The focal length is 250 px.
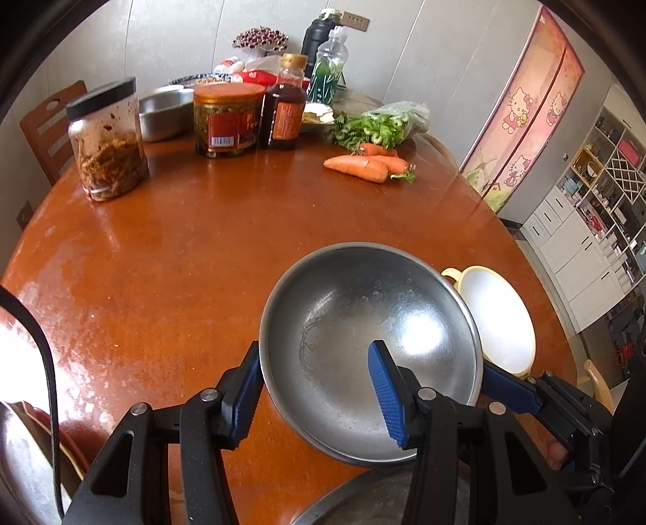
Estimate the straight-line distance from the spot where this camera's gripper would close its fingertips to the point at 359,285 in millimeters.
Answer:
44

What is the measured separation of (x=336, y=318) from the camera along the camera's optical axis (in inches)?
5.64

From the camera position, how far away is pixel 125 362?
0.131 m

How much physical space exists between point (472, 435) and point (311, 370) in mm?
87

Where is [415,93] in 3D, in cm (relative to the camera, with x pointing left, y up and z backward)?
(-47.9, 95.3, -91.1)

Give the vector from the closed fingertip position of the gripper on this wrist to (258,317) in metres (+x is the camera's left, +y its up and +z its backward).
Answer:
(0.047, 0.008, -0.051)

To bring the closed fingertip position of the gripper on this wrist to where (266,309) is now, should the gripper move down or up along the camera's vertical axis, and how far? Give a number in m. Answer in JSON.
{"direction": "up", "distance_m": 0.022}

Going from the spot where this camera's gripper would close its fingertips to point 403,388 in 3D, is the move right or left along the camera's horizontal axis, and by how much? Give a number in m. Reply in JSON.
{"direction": "right", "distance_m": 0.031}

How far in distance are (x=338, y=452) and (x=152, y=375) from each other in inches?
5.21

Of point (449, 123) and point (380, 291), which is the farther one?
point (449, 123)

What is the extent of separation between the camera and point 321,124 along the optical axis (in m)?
0.374

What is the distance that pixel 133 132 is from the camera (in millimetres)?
185

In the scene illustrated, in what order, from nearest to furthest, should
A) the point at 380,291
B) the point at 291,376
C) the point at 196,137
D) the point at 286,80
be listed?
the point at 291,376 < the point at 380,291 < the point at 286,80 < the point at 196,137

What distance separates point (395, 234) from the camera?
0.911ft

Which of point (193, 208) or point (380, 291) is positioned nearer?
point (380, 291)

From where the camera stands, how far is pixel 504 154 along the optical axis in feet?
4.219

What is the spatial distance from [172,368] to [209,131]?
0.289m

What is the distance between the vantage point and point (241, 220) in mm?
235

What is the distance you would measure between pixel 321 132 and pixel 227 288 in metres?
0.353

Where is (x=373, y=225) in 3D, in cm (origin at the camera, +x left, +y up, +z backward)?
(-6.1, 6.6, -27.7)

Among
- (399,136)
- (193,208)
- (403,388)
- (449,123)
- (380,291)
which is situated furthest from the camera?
(449,123)

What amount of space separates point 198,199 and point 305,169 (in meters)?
0.153

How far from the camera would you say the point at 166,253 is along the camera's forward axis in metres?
0.192

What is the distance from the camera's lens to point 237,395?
0.255 ft

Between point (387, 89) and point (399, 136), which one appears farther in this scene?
point (387, 89)

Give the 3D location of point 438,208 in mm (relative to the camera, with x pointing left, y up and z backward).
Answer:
(-186, 116, -349)

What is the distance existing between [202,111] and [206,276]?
0.230 metres
